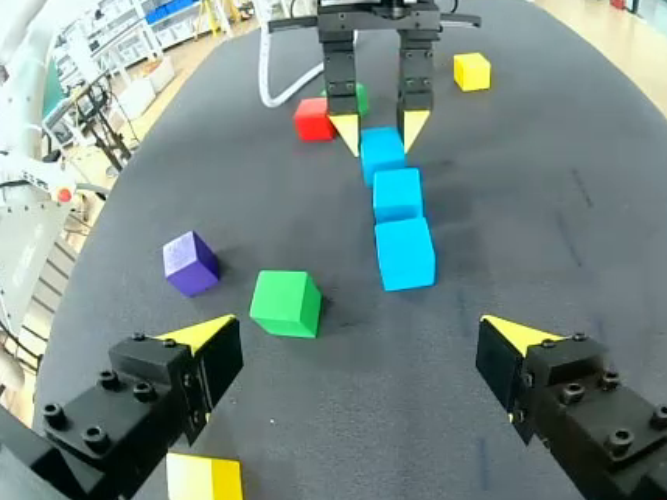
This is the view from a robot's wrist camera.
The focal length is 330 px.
Point 549,182 sits 21 cm from the camera.
The camera is separated from point 244,47 by 52 cm.
From where the picture was taken, point 299,300 is about 17 cm away.
Point 566,87 is at a depth of 26 cm.
Seen from the camera, point 244,435 lies at a depth of 17 cm.
